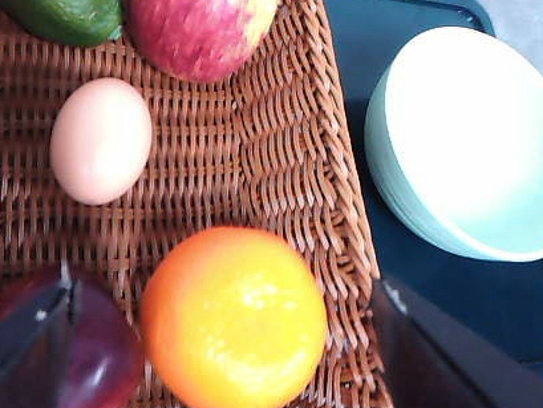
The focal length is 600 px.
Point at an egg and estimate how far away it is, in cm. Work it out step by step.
Location: (102, 124)
Edges: (101, 79), (101, 204)
Span in pixels = 204 - 79 = 125 px
Actual span: about 5.6 cm
Distance from the camera = focal length * actual span / span in pixels = 600 * 5.6 / 125 = 26.9 cm
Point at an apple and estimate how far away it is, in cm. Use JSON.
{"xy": [203, 4], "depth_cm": 26.9}
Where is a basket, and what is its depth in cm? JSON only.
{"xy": [250, 148], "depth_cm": 32.4}
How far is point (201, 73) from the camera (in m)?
0.298
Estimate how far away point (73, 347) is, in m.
0.205
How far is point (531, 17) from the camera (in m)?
0.494
